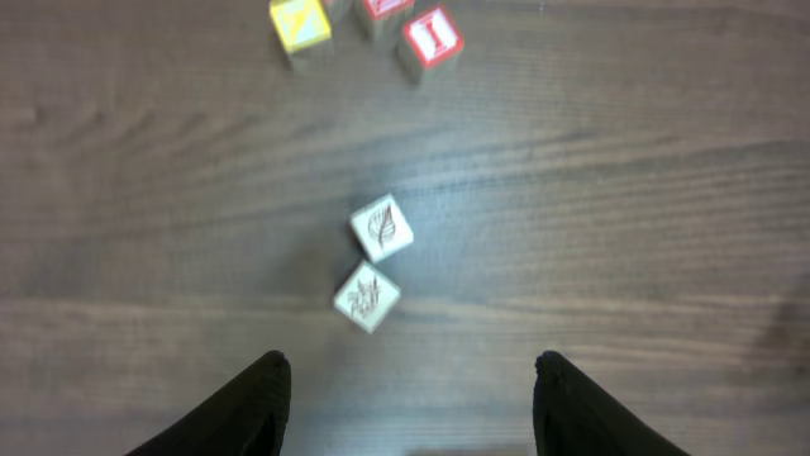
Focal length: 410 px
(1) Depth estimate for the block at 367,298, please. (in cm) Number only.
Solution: 24.7
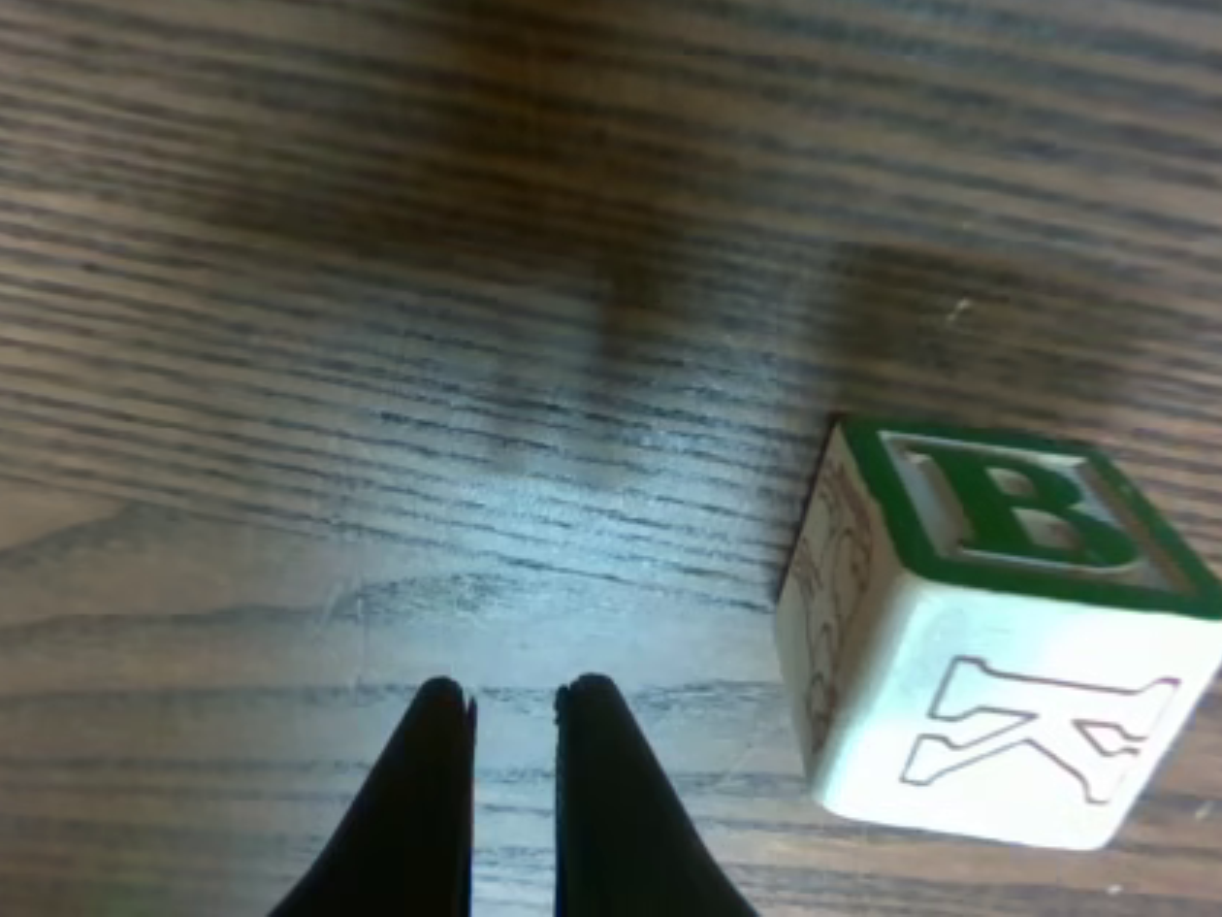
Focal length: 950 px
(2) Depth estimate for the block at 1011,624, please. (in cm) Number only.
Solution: 8.1
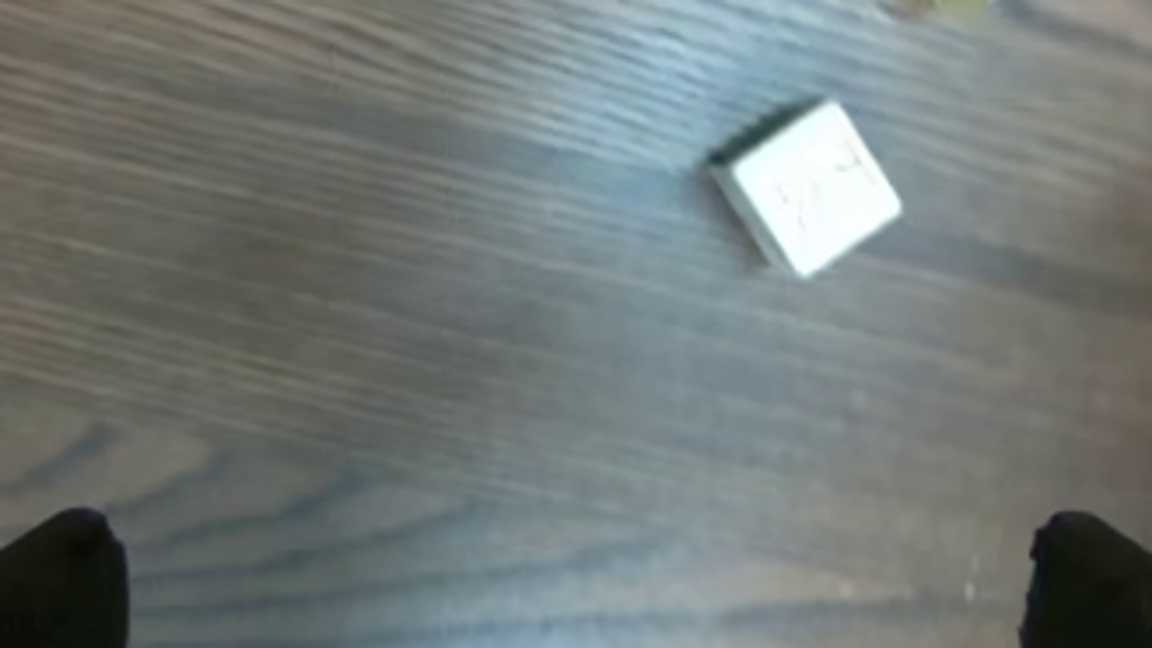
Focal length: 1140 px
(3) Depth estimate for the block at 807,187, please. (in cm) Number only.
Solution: 26.0
